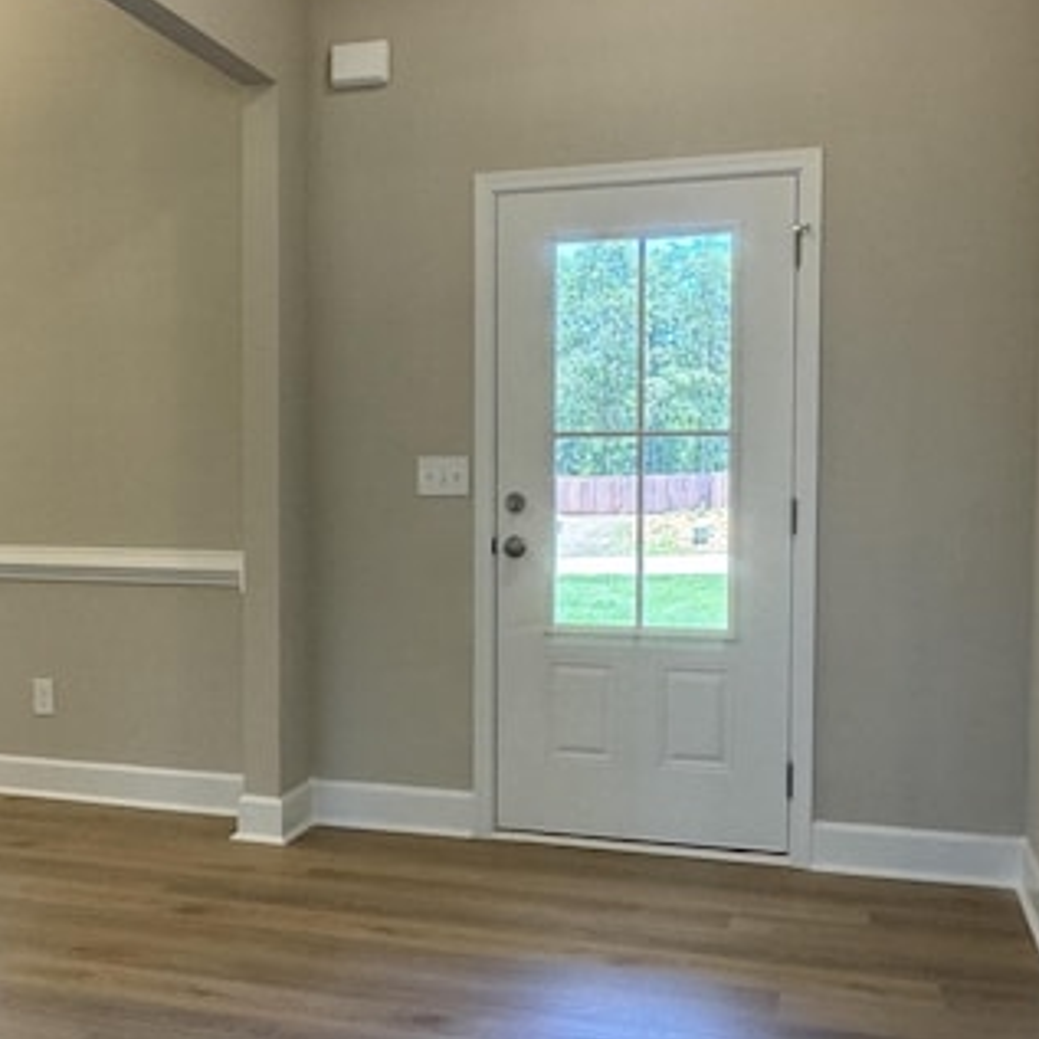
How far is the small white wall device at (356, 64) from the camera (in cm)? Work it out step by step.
Edge pixels: (328, 64), (391, 64)
Actual size: about 19.8 cm
Size in pixels = 391 - 328 = 63 px
Focal length: about 1210 px
Depth = focal length * actual size / size in pixels = 1210 * 19.8 / 63 = 380.3 cm
